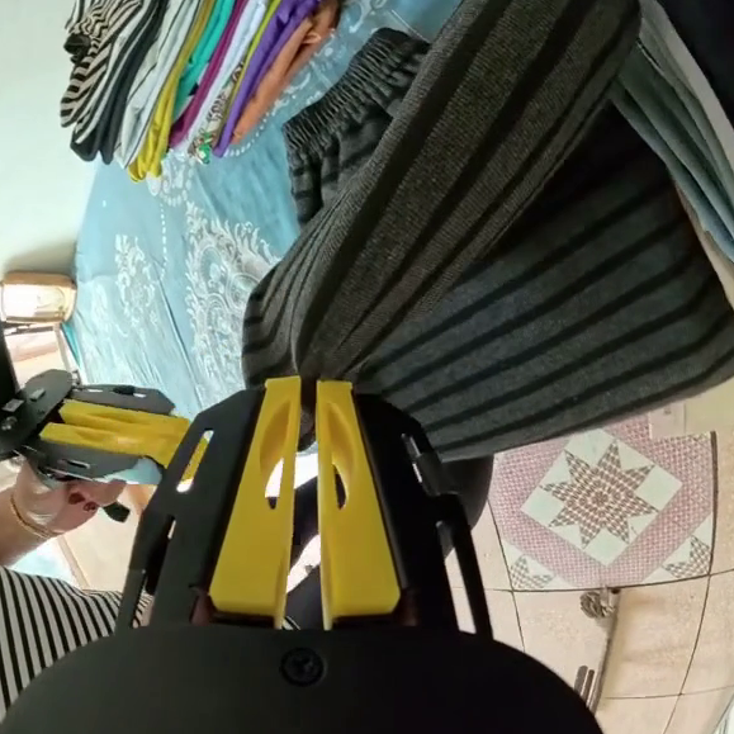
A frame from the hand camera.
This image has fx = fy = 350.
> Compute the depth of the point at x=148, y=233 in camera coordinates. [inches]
Estimated at 30.0 inches.
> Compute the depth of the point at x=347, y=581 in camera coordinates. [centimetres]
Its depth is about 6.1 centimetres.
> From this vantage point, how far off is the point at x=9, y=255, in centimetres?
It's 93.7 centimetres away.
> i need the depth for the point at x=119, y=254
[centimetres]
Maybe 90.1 centimetres.
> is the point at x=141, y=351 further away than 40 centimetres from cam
Yes
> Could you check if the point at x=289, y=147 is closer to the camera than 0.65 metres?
Yes
